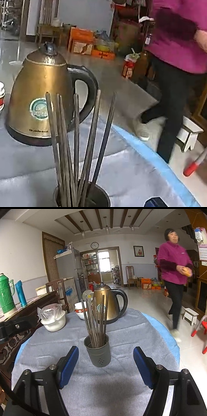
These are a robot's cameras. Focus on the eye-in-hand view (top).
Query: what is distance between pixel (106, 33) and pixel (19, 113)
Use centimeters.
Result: ~480 cm.
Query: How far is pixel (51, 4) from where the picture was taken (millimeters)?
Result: ~4217 mm.
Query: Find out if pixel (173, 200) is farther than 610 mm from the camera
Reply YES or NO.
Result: NO.
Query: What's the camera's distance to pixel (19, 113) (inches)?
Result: ~20 in.
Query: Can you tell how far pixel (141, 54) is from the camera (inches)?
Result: ~132 in.
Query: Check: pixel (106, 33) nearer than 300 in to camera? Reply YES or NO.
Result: YES.
